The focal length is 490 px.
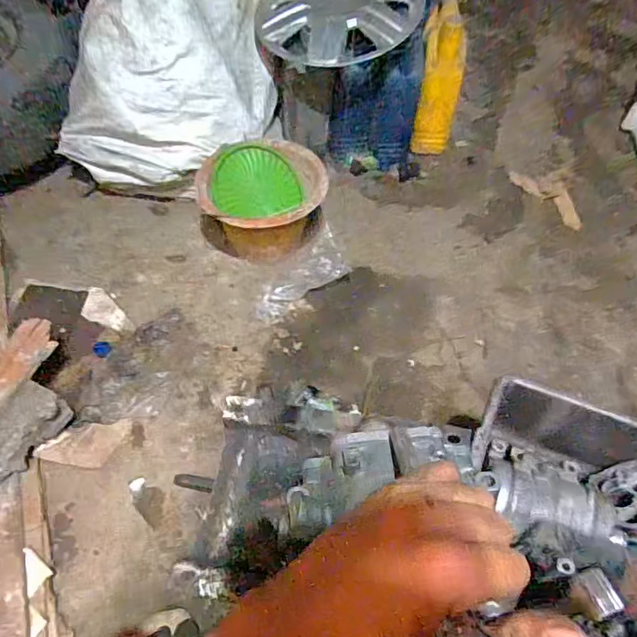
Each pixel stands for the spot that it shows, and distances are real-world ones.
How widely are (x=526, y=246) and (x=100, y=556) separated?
1.080 meters

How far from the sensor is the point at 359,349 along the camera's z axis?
982 mm

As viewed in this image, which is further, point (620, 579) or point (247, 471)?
point (620, 579)

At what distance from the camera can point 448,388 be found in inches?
36.98

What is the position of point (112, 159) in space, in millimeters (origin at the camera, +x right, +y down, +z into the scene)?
(-439, -326, 1110)

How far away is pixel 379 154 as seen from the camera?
50.57 inches

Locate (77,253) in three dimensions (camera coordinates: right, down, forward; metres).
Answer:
(-0.520, -0.130, 1.089)

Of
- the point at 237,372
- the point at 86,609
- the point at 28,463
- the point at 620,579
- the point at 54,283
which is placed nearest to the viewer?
the point at 620,579

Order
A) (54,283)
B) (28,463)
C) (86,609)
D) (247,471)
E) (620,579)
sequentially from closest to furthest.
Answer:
(247,471) < (620,579) < (86,609) < (28,463) < (54,283)

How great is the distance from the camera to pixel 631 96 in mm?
1461

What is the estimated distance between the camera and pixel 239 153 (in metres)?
1.031

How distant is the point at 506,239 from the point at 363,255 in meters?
0.340

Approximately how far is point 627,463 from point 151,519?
2.368 feet

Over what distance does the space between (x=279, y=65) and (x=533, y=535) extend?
42.69 inches

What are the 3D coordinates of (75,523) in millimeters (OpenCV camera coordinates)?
(-394, 333, 742)

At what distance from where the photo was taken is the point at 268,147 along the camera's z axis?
3.466ft

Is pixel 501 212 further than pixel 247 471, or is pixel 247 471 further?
pixel 501 212

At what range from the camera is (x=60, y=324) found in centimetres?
96.7

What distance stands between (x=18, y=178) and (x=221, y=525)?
1149 millimetres

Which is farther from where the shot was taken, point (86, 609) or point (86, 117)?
point (86, 117)

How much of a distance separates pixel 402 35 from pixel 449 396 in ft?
2.407

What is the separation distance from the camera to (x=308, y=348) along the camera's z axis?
0.980m

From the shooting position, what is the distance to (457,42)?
1.189 m
